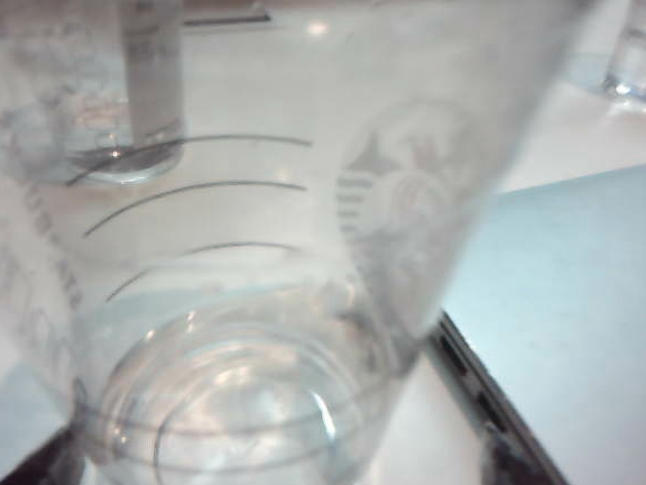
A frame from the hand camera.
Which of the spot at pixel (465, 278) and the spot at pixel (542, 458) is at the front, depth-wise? Going with the spot at pixel (542, 458).
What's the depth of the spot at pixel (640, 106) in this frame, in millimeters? 355mm.
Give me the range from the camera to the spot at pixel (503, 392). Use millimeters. Estimated at 149mm.
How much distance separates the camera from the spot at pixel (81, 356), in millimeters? I'd say 173mm.
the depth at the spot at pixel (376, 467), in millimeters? The camera is 150mm from the spot at pixel (376, 467).
